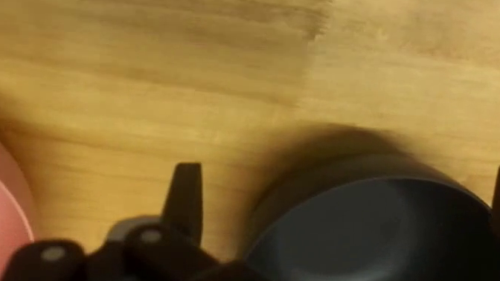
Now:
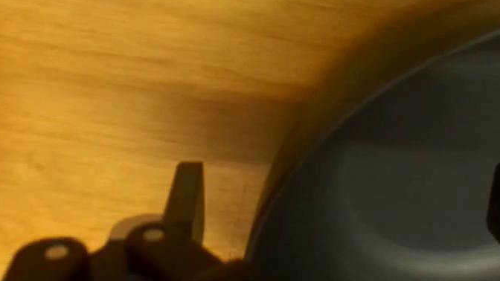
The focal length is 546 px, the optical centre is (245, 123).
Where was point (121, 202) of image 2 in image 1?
hidden
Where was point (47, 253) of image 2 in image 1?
on the gripper
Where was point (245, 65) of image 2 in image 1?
[223, 182]
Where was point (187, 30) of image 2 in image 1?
hidden
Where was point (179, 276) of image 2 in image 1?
on the gripper
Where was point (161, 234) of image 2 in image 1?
on the gripper
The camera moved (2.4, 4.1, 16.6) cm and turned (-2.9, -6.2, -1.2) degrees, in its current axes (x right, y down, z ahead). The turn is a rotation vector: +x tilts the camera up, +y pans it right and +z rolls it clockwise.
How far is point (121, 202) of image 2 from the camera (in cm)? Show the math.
Match in image 1: hidden, so can't triangulate
Depth by eye ≈ 22.0 cm
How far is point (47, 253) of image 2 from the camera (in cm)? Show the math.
Match in image 1: it moves with the camera, so can't triangulate
Depth by eye ≈ 10.6 cm
